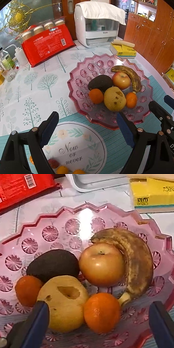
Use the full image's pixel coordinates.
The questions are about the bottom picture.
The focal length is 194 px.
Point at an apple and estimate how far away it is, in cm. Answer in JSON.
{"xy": [102, 265], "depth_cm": 25.2}
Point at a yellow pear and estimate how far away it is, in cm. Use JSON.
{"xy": [65, 303], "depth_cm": 20.9}
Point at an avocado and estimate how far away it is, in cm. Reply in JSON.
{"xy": [53, 265], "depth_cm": 26.8}
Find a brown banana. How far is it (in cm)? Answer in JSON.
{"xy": [136, 257], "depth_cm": 24.6}
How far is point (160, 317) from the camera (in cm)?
9.2
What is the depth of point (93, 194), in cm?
50.9
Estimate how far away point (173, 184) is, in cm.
40.0
